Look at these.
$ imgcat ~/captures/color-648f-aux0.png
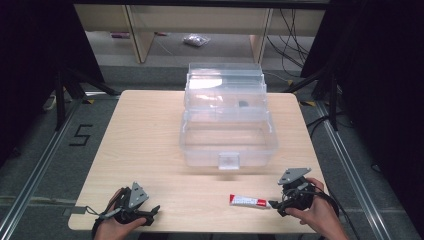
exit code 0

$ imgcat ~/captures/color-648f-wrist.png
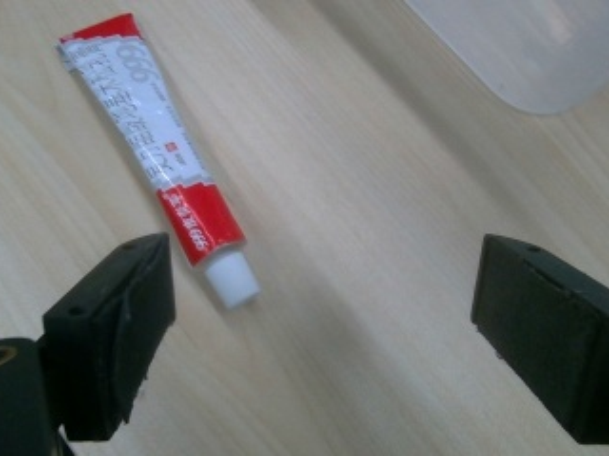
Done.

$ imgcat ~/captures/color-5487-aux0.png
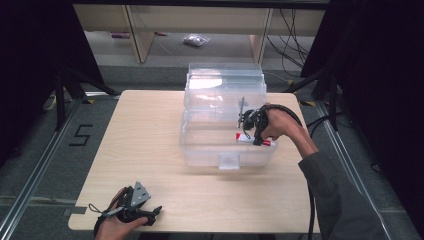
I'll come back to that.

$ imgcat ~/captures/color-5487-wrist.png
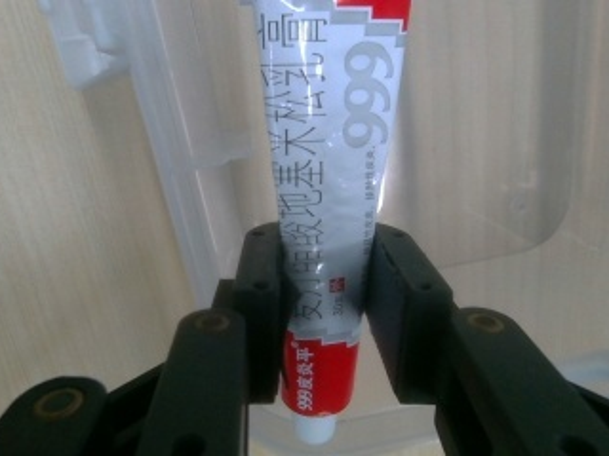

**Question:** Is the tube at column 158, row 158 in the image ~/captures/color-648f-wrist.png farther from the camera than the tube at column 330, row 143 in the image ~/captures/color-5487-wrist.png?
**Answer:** yes

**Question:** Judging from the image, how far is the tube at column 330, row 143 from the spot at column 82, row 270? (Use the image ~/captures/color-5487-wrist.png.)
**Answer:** 178 millimeters

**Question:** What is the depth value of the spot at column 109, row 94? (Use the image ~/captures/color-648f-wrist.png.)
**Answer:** 143 millimeters

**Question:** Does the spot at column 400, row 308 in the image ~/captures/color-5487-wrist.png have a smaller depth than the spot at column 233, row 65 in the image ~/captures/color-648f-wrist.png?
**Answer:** yes

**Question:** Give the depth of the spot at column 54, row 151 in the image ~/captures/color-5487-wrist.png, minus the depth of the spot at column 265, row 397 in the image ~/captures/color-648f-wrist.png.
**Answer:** 42 millimeters

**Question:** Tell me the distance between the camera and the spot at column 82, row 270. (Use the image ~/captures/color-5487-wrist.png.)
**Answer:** 207 millimeters

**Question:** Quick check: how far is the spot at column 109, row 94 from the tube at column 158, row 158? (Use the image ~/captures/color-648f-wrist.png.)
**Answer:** 31 millimeters

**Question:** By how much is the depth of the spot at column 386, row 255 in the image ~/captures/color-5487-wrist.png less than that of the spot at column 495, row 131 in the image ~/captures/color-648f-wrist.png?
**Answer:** 92 millimeters

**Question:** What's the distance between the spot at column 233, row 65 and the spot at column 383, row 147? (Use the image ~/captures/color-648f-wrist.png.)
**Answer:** 72 millimeters

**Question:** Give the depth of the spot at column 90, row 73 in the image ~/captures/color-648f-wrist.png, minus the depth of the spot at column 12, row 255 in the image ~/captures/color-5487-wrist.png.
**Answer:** -54 millimeters

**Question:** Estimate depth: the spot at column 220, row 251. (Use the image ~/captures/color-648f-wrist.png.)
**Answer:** 135 millimeters

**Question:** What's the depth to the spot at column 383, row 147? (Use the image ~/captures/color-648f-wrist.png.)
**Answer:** 173 millimeters

